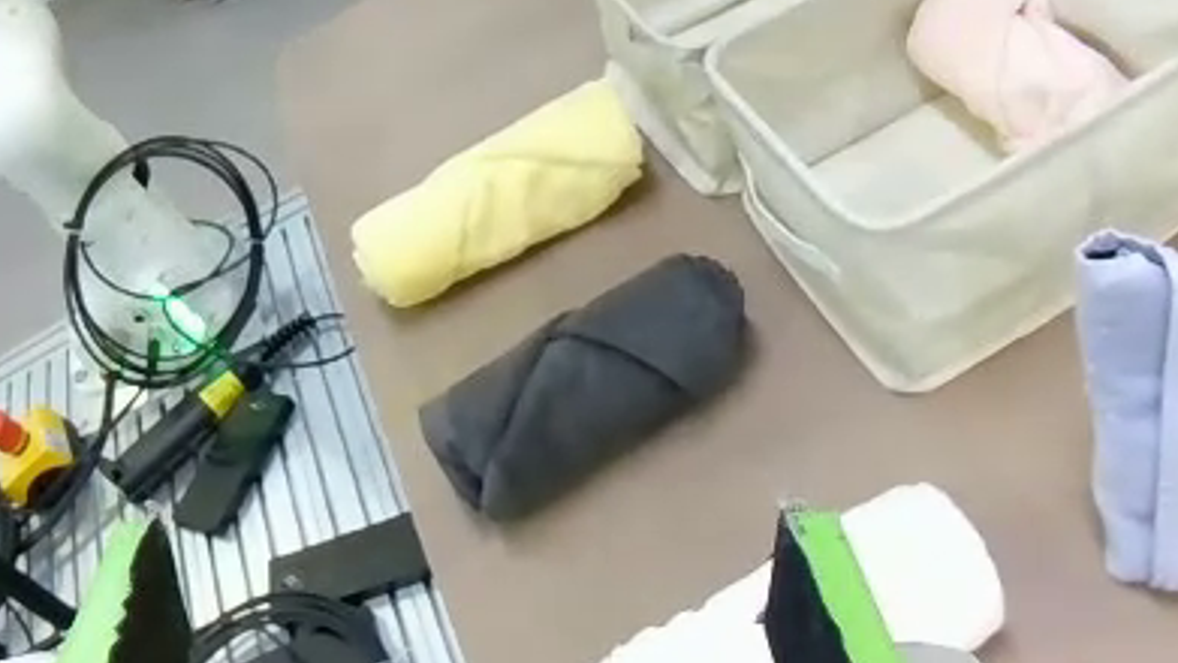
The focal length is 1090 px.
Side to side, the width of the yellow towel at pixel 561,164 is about 3.3 in.
